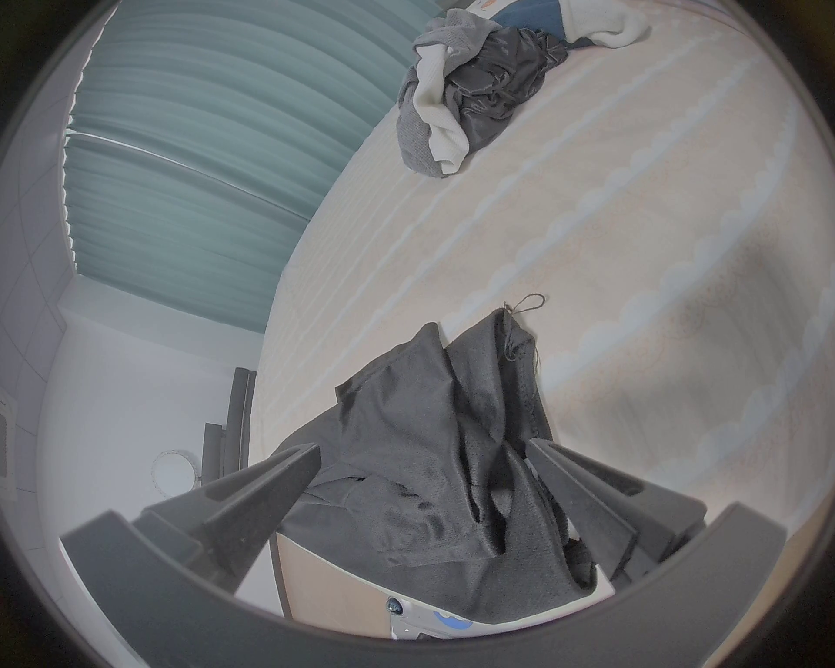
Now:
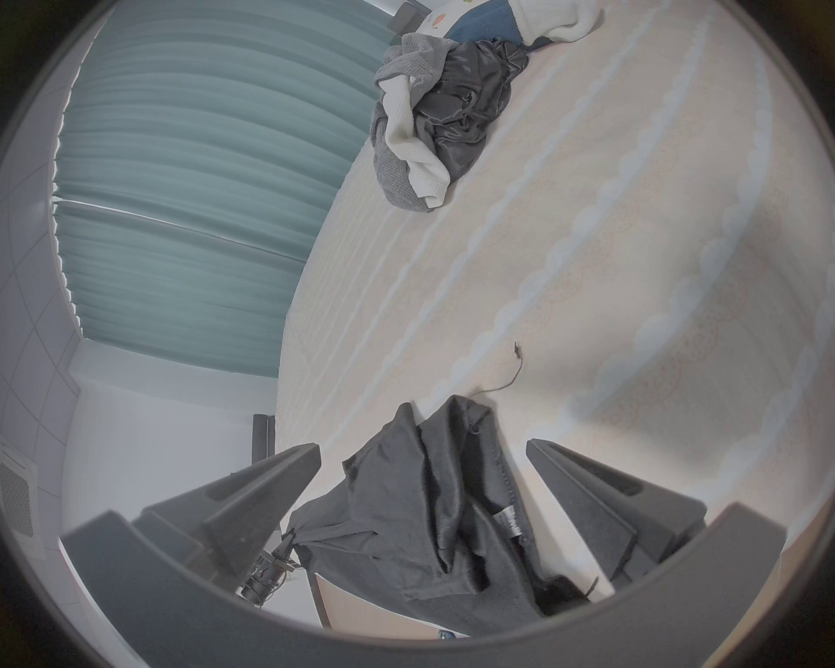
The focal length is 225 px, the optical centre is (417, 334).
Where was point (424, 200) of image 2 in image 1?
[440, 164]
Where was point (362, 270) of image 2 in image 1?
[367, 228]
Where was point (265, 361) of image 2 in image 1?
[255, 316]
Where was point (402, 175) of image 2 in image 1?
[423, 138]
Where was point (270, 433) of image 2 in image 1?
[250, 387]
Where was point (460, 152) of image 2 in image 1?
[483, 125]
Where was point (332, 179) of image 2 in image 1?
[350, 141]
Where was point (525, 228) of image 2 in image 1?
[532, 200]
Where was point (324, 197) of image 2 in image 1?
[339, 157]
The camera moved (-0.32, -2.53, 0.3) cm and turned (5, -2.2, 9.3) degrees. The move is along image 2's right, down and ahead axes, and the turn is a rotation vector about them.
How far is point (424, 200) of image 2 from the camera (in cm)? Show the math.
Match in image 1: (440, 164)
Lens distortion: too large to triangulate
Depth ≈ 24.8 cm
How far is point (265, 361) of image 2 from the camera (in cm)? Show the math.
Match in image 1: (255, 316)
Lens distortion: too large to triangulate
Depth ≈ 217.9 cm
